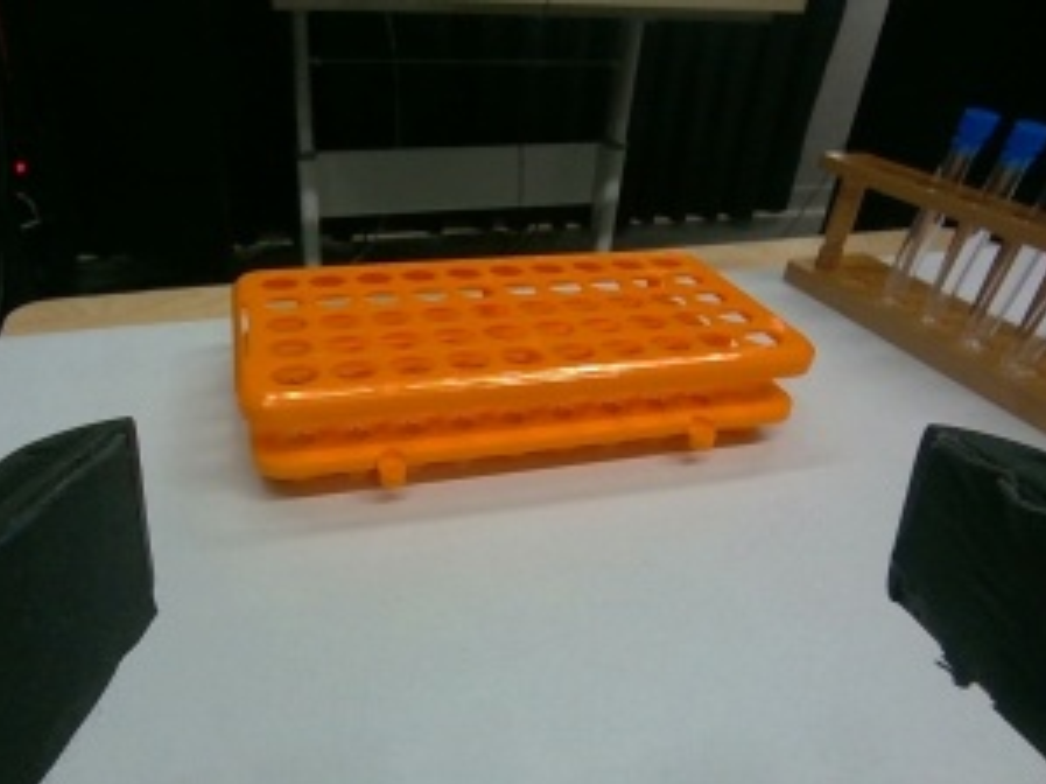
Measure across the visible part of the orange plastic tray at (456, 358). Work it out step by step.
Physical size ≈ 24.1 cm
Edge pixels: (236, 382), (812, 352)
Size in pixels = √((812 - 236)² + (382 - 352)²) = 577 px
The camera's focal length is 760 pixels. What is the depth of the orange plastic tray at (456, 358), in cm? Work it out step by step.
Depth = focal length · physical size / size in pixels = 760 · 24.1 / 577 = 31.7 cm
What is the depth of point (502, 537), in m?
0.29
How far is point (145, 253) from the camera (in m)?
1.84
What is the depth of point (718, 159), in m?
2.53
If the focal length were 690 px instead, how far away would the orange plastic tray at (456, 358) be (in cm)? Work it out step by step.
Depth = focal length · physical size / size in pixels = 690 · 24.1 / 577 = 28.8 cm
